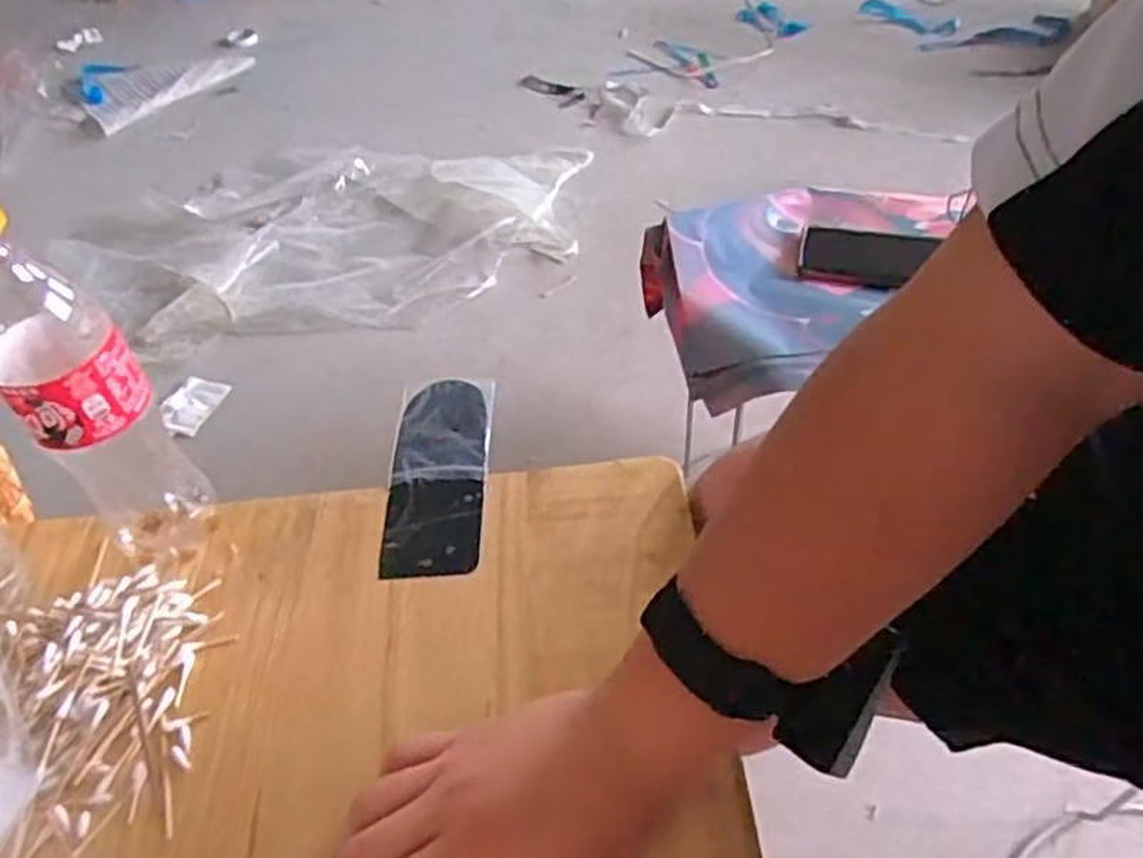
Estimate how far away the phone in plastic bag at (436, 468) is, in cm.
56.4
